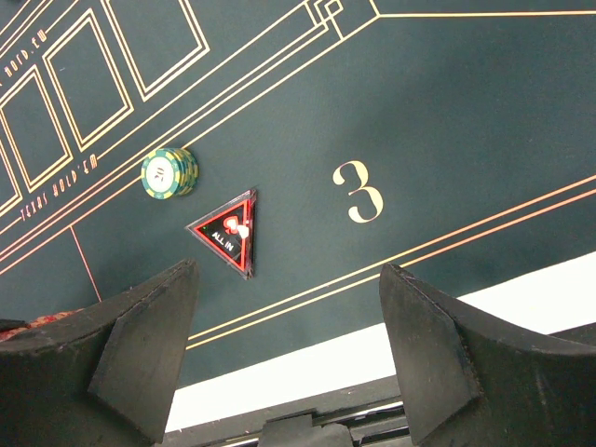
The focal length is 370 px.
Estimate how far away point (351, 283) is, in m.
0.266
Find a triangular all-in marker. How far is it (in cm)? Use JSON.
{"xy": [226, 230], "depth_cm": 29.2}
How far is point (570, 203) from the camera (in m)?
0.211
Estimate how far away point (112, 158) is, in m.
0.340
